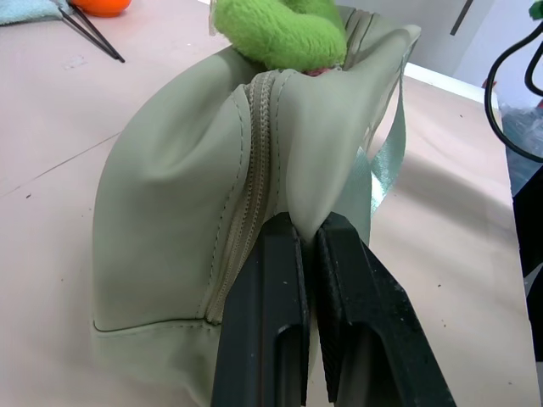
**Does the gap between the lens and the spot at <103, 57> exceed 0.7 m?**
no

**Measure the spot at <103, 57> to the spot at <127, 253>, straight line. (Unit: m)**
It's about 0.413 m.

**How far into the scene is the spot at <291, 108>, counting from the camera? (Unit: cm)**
9.7 cm, roughly.

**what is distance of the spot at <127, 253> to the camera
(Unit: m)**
Around 0.102 m.

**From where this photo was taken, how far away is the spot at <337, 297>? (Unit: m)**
The depth is 0.063 m.

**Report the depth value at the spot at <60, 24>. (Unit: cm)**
46.1 cm or so.

